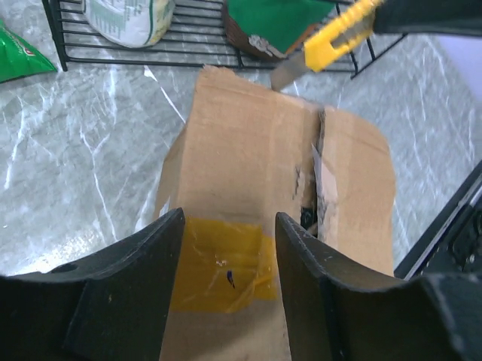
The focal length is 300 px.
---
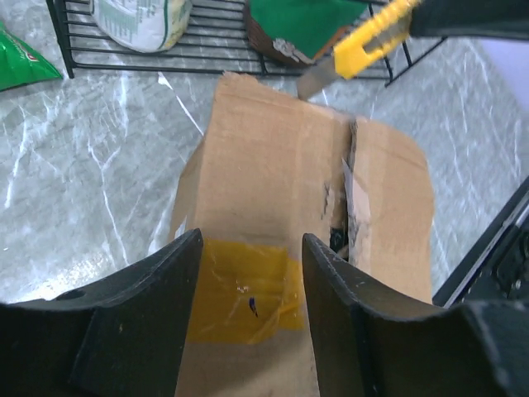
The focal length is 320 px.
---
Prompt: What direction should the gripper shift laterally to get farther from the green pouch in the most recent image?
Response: Right

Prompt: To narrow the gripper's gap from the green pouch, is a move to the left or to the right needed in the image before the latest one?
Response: Left

